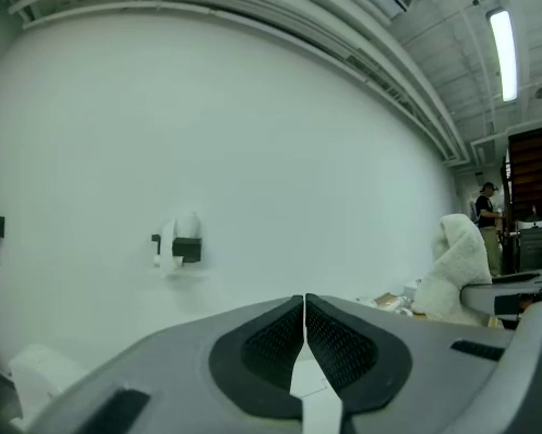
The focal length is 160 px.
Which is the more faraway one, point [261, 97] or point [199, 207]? point [261, 97]
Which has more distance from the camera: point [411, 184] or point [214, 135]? point [411, 184]
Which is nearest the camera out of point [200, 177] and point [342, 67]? point [200, 177]
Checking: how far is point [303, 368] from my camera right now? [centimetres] 59.1 centimeters
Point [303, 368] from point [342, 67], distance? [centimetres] 197.7 centimeters
